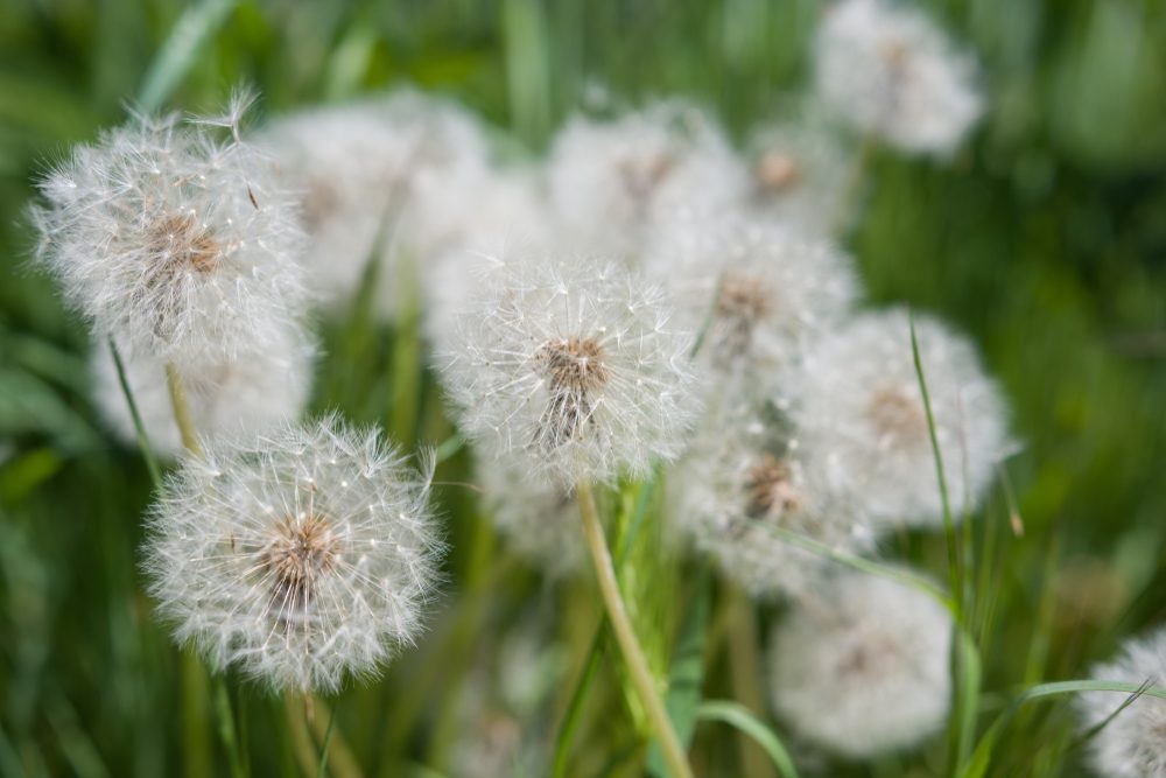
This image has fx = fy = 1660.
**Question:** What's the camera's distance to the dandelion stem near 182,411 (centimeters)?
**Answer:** 26.0

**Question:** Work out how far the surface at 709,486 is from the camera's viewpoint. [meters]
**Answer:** 0.297

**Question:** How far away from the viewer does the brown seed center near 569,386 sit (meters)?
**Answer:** 0.254

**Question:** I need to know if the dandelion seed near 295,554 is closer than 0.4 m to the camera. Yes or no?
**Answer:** yes

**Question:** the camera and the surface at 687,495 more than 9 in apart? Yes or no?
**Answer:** yes

